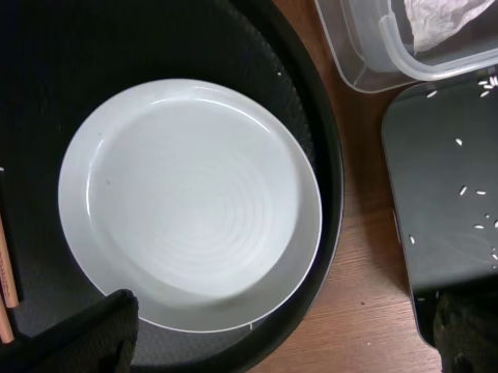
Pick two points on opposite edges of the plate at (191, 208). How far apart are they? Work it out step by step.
Real span ≈ 18.5 cm
Edge pixels: (78, 130), (302, 279)
Span in pixels = sqrt((302 - 78)^2 + (279 - 130)^2) = 269 px
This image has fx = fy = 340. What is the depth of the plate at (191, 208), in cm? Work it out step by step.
Depth = focal length * real span / span in pixels = 340 * 18.5 / 269 = 23.4 cm
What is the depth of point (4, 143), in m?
0.249
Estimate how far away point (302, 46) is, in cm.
21.2
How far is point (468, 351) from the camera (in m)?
0.078
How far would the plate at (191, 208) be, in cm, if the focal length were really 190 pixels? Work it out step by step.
Depth = focal length * real span / span in pixels = 190 * 18.5 / 269 = 13.1 cm
